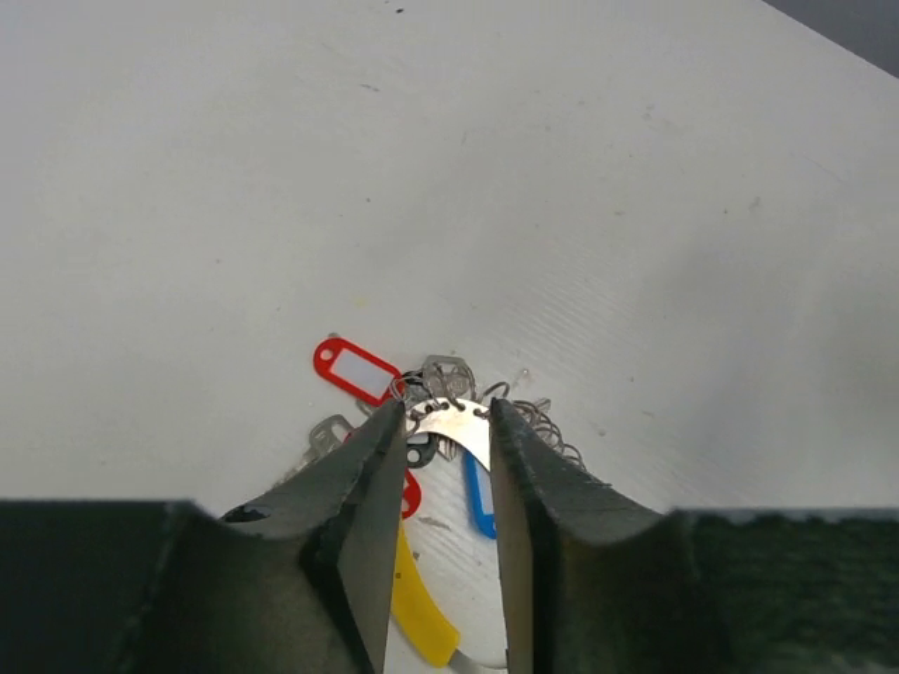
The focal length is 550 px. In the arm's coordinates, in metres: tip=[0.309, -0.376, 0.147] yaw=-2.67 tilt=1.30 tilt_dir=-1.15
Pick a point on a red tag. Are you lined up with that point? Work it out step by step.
Red tag: pixel (347, 365)
Spot straight below the gripper: (409, 485)
Gap right in the image ≈ -0.034 m
Gap up in the image ≈ 0.057 m
Image right, in the arm's axes = (cos(yaw), sin(yaw)) = (cos(-2.67), sin(-2.67)) = (-0.891, -0.454)
Image up, in the arm's axes = (-sin(yaw), cos(yaw)) = (0.454, -0.891)
Move = gap right × image right + gap up × image up = -0.034 × (-0.891, -0.454) + 0.057 × (0.454, -0.891) = (0.056, -0.035) m
Target = tip + move = (0.309, -0.376) + (0.056, -0.035) = (0.365, -0.411) m
Length of the move = √(0.056² + (-0.035)²) = 0.066 m
Lined up (within 0.02 m)? 0.066 ≥ 0.02, so no
